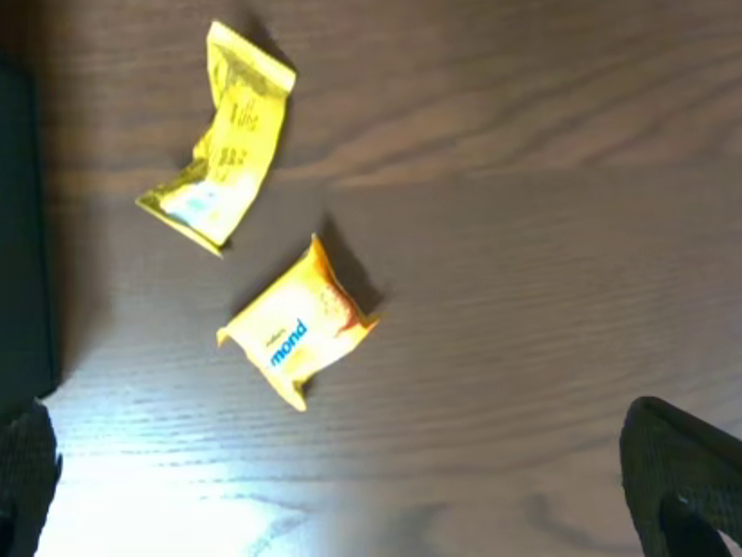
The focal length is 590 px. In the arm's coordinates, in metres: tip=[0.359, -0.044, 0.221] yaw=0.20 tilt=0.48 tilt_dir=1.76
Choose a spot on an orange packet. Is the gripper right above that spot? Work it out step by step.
Orange packet: pixel (298, 321)
Spot straight below the gripper: (327, 320)
Gap right in the picture: about -0.015 m
Gap up in the picture: about -0.001 m
Picture right, in the arm's axes = (cos(yaw), sin(yaw)) = (cos(0.20), sin(0.20)) = (0.980, 0.199)
Picture up, in the arm's axes = (-sin(yaw), cos(yaw)) = (-0.199, 0.980)
Move = gap right * picture right + gap up * picture up = -0.015 * (0.980, 0.199) + (-0.001) * (-0.199, 0.980) = (-0.015, -0.004) m
Target = tip + move = (0.359, -0.044) + (-0.015, -0.004) = (0.344, -0.048) m
Distance to move = sqrt((-0.015)^2 + (-0.004)^2) = 0.016 m
Lined up (within 0.02 m)? 0.016 < 0.02, so yes
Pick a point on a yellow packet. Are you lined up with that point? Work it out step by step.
Yellow packet: pixel (224, 137)
Spot straight below the gripper: (327, 320)
Gap right in the picture: about -0.052 m
Gap up in the picture: about 0.091 m
Picture right, in the arm's axes = (cos(yaw), sin(yaw)) = (cos(0.20), sin(0.20)) = (0.980, 0.199)
Picture up, in the arm's axes = (-sin(yaw), cos(yaw)) = (-0.199, 0.980)
Move = gap right * picture right + gap up * picture up = -0.052 * (0.980, 0.199) + 0.091 * (-0.199, 0.980) = (-0.069, 0.079) m
Target = tip + move = (0.359, -0.044) + (-0.069, 0.079) = (0.290, 0.035) m
Distance to move = sqrt((-0.069)^2 + 0.079^2) = 0.105 m
Lined up (within 0.02 m)? 0.105 >= 0.02, so no
